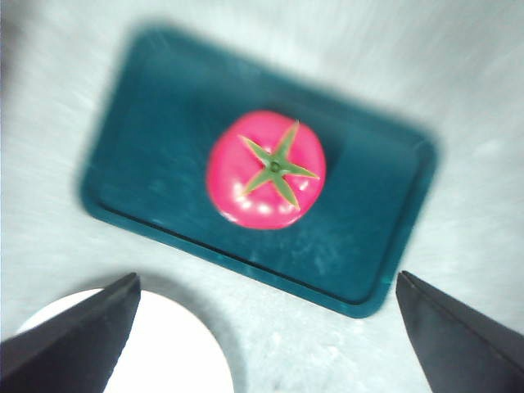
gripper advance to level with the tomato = 12.0cm
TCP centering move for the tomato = 0.2cm left, 0.5cm up
